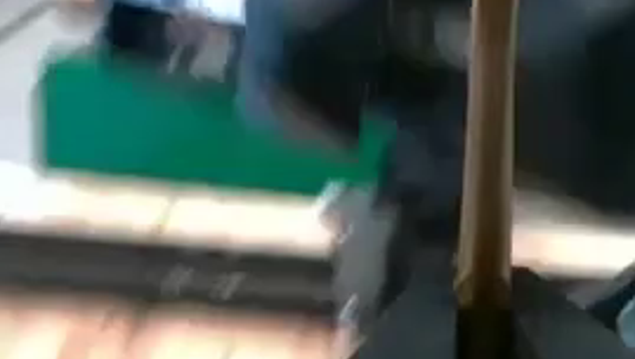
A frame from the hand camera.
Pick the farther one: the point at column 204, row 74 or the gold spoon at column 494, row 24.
point at column 204, row 74
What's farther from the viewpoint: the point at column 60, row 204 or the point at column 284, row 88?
point at column 60, row 204
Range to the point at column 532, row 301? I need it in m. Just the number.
0.09
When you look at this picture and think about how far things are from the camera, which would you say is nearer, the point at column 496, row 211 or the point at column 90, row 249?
point at column 496, row 211
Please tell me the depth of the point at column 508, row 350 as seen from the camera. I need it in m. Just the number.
0.08
